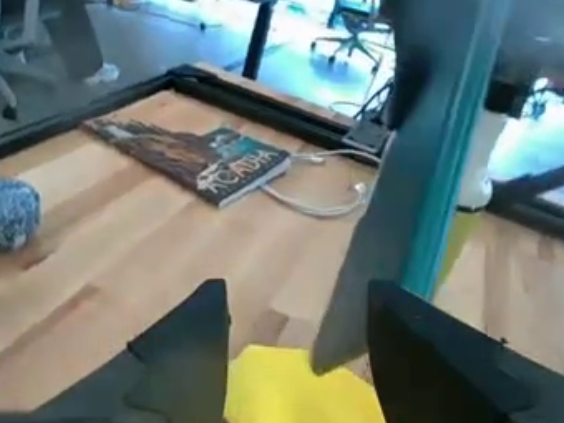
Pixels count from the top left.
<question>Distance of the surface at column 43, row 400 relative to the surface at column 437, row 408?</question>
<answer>They're about 32 centimetres apart.</answer>
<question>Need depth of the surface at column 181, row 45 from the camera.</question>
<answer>Its depth is about 368 centimetres.</answer>
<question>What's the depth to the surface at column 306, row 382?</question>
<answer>It's 38 centimetres away.</answer>
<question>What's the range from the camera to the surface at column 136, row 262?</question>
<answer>It's 47 centimetres away.</answer>
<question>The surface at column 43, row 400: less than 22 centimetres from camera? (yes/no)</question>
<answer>No</answer>
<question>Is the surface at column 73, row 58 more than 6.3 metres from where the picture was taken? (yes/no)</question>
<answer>No</answer>
